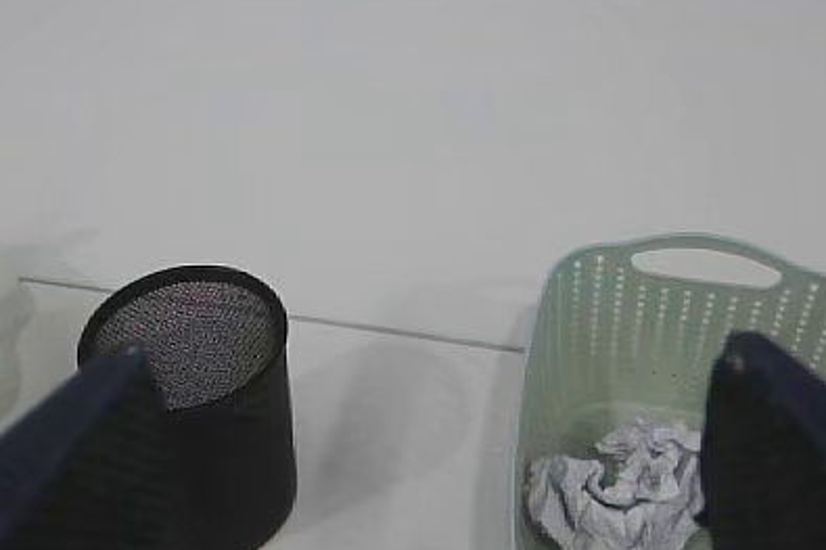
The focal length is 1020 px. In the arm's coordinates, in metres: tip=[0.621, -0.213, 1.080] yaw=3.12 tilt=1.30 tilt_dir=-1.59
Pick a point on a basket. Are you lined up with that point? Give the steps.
Basket: pixel (628, 337)
Where the gripper would land if lowered straight down: below the image
Offset right in the image ≈ 0.108 m
Offset up in the image ≈ 0.251 m
Image right, in the arm's axes = (cos(yaw), sin(yaw)) = (cos(3.12), sin(3.12)) = (-1.000, 0.022)
Image up, in the arm's axes = (-sin(yaw), cos(yaw)) = (-0.022, -1.000)
Move = offset right × image right + offset up × image up = 0.108 × (-1.000, 0.022) + 0.251 × (-0.022, -1.000) = (-0.114, -0.249) m
Goal = tip + move = (0.621, -0.213) + (-0.114, -0.249) = (0.507, -0.462) m
Distance to move = √((-0.114)² + (-0.249)²) = 0.274 m
Lined up (within 0.02 m)? 0.274 ≥ 0.02, so no
